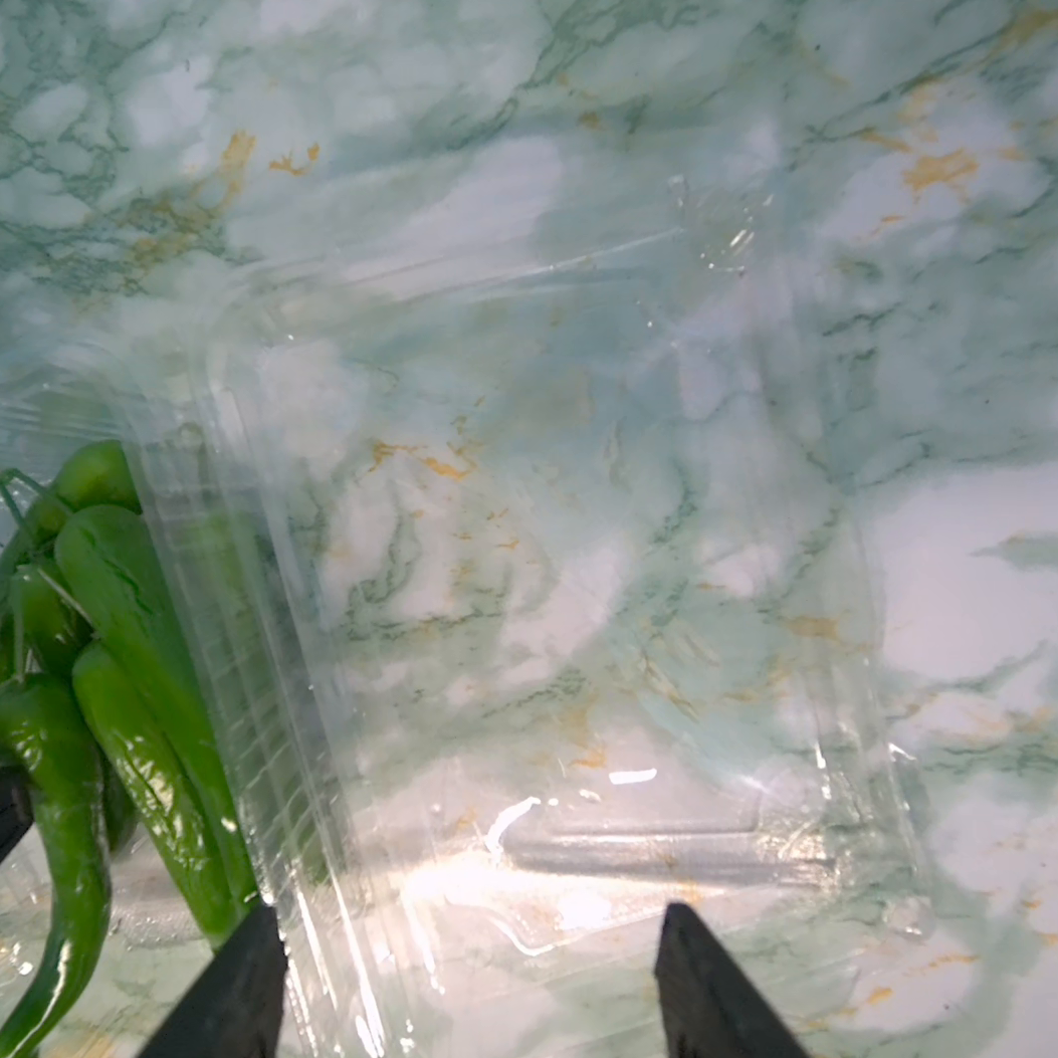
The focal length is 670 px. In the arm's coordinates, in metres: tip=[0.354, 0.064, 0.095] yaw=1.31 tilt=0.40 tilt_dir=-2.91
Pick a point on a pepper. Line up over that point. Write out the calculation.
Pepper: at (35, 733)
Where the gripper would land: (510, 733)
Error right in the picture: about -0.107 m
Error up in the picture: about 0.006 m
Picture right, in the arm's axes = (cos(yaw), sin(yaw)) = (cos(1.31), sin(1.31)) = (0.258, 0.966)
Picture up, in the arm's axes = (-sin(yaw), cos(yaw)) = (-0.966, 0.258)
Move = error right * picture right + error up * picture up = -0.107 * (0.258, 0.966) + 0.006 * (-0.966, 0.258) = (-0.033, -0.102) m
Target = tip + move = (0.354, 0.064) + (-0.033, -0.102) = (0.321, -0.038) m
Length of the move = sqrt((-0.033)^2 + (-0.102)^2) = 0.107 m
Lined up before moving (within 0.02 m)? 0.107 >= 0.02, so no
